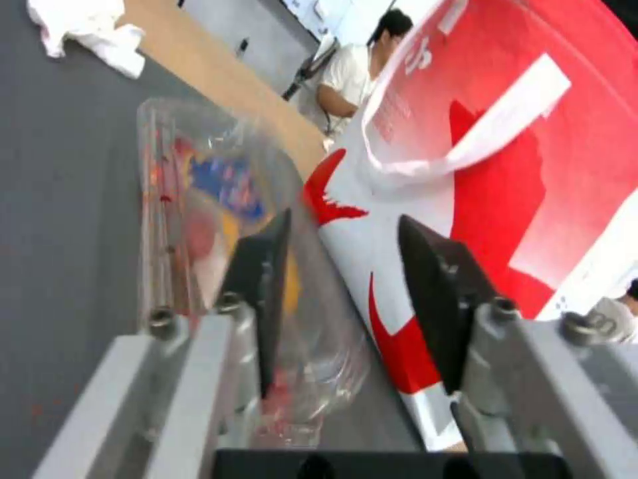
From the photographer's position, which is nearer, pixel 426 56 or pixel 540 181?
pixel 540 181

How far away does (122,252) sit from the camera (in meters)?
0.189

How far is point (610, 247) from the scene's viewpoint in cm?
24.3

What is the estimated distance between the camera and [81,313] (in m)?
0.153

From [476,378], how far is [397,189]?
0.792 ft

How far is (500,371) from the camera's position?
77 mm

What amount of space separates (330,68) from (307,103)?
0.224 m

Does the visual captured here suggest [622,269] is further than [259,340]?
Yes

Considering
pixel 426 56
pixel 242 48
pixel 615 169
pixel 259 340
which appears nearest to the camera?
pixel 259 340

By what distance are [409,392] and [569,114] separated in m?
0.213

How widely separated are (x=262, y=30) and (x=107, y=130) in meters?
3.042

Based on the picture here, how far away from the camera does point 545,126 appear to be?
0.774 ft

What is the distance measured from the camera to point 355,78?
2.058 metres

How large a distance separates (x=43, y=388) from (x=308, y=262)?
248mm

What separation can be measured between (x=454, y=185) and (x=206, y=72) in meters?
0.377

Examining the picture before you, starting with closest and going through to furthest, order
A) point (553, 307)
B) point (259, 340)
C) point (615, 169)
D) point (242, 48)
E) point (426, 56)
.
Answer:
point (259, 340) → point (615, 169) → point (553, 307) → point (426, 56) → point (242, 48)

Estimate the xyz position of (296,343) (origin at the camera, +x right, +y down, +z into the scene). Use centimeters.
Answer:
(-1.8, 6.1, 25.6)

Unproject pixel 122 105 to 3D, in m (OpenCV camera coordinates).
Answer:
(-0.165, -0.086, 0.270)

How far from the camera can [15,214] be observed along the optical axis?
0.156m

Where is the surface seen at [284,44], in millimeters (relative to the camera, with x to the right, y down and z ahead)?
(-329, -1413, 3081)

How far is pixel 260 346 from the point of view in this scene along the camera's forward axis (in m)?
0.086

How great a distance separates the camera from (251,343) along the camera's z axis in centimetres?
8.2

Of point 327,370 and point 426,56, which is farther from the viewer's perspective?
point 426,56
